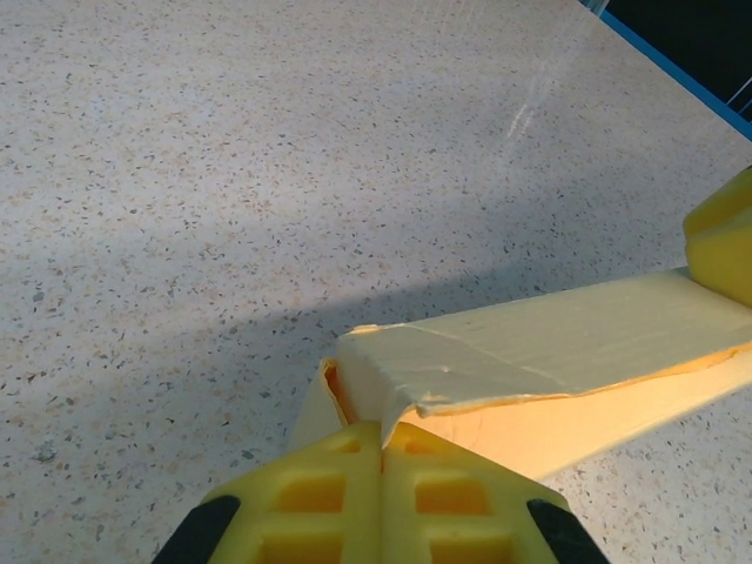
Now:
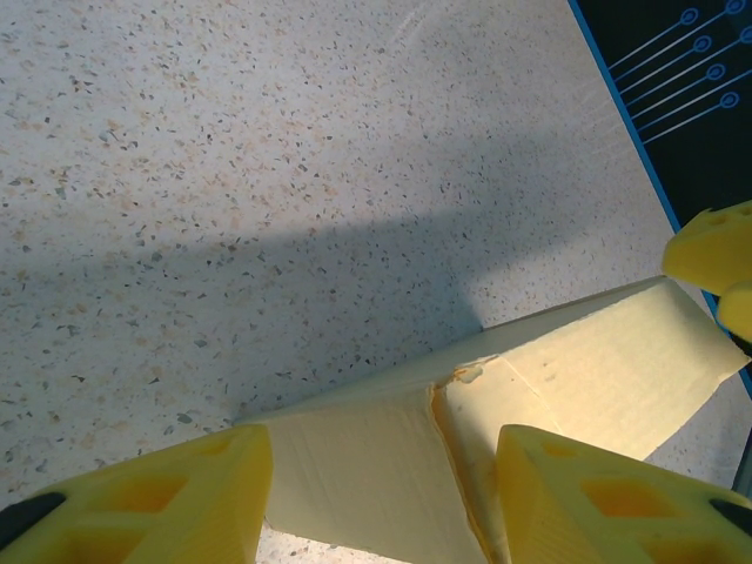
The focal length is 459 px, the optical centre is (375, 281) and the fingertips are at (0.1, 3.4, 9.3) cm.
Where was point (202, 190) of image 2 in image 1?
[271, 280]
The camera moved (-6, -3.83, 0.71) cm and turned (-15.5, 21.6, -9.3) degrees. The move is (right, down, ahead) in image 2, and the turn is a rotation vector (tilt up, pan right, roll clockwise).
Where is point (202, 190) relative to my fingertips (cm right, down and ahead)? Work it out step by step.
Match in image 1: (271, 280)
Lens distortion: small
Without the rotation = (271, 280) rotated by (15.5, -21.6, 9.3) degrees = (63, 101)
Shift in x = 63 - 202 = -139 px
Pixels from centre = 63 - 375 = -312 px
Depth = (focal length * move right - pixels from centre * move ahead) / shift = (459 * (-6) - (-312) * 0.71) / (-139) = (-2754 - (-221.52)) / (-139) = -2532.48 / (-139) = 18.2 cm
Right of the camera = (x - centre x) * depth / focal length = (202 - 375) * 18.2 / 459 = -6.9 cm
Down from the camera = (y - centre y) * depth / focal length = (190 - 281) * 18.2 / 459 = -3.6 cm
From the fingertips = (right, down, depth) - fingertips = (-6.9, -3.6, 18.2) - (0.1, 3.4, 9.3) = (-7.0, -7.0, 8.9) cm
Would the fingertips close on that exact spot? no
